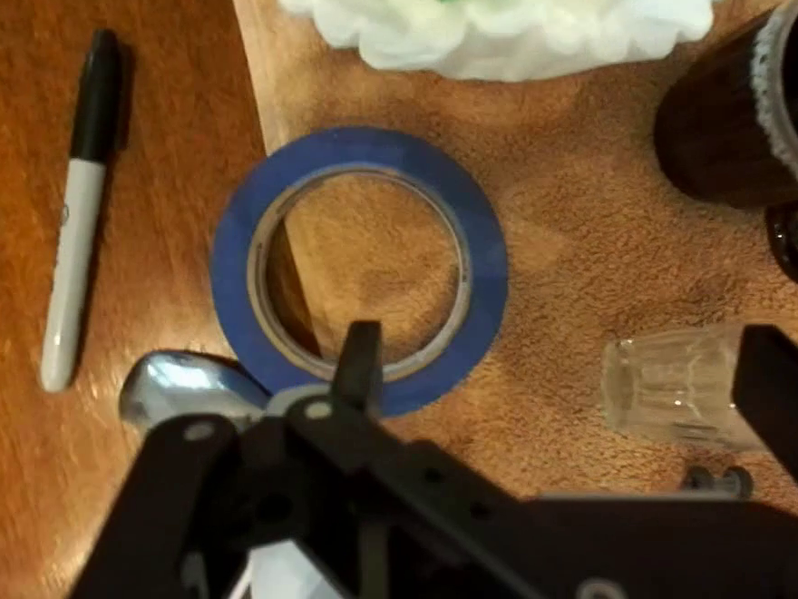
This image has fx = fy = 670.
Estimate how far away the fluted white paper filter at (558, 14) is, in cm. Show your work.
Actual size ≈ 14.2 cm
Opposite edges: (292, 14), (713, 14)
Size in the image = 713 - 292 = 421 px
Distance = focal length × actual size / size in the image = 670 × 14.2 / 421 = 22.6 cm
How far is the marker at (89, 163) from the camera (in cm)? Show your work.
Actual size ≈ 13.5 cm
Opposite edges: (58, 392), (108, 30)
Size in the image = √((108 - 58)² + (392 - 30)²) = 365 px
Distance = focal length × actual size / size in the image = 670 × 13.5 / 365 = 24.8 cm
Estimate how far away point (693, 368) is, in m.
0.256
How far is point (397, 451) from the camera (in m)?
0.096
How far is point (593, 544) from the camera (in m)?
0.079
